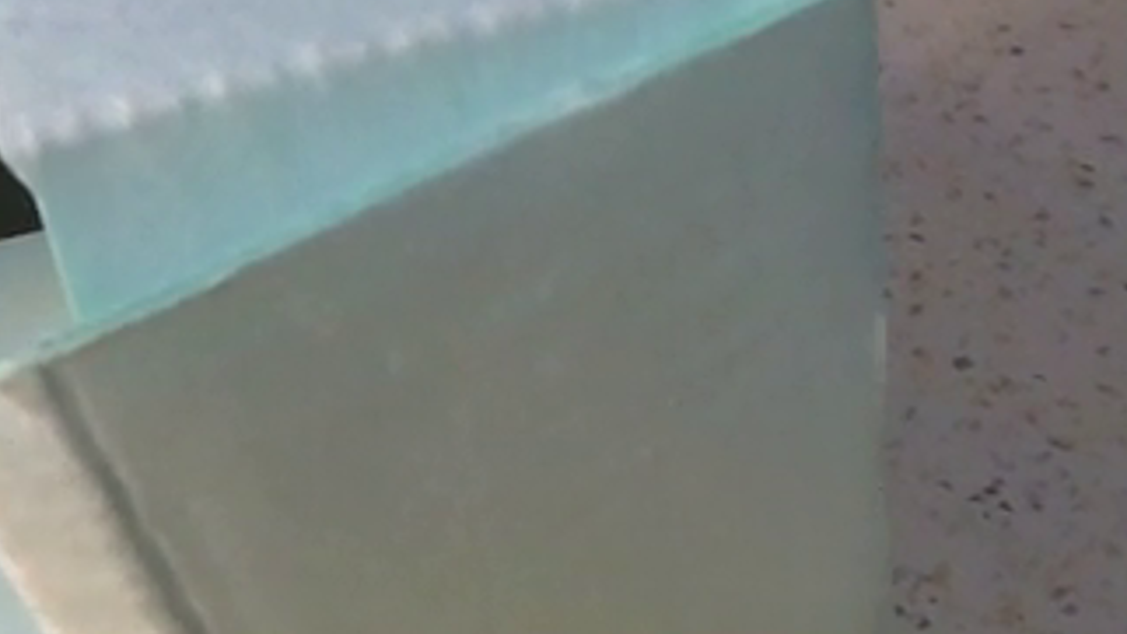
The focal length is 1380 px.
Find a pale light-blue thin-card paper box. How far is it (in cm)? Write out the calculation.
Pixel: (428, 499)
Edge pixels: (31, 610), (872, 60)
Span in the image = √((872 − 31)² + (610 − 60)²) = 1005 px
Actual span ≈ 5.2 cm
Distance from the camera = focal length × actual span / span in the image = 1380 × 5.2 / 1005 = 7.1 cm
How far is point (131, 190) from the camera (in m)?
0.065
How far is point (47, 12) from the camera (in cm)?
7.3
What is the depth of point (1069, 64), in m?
0.290
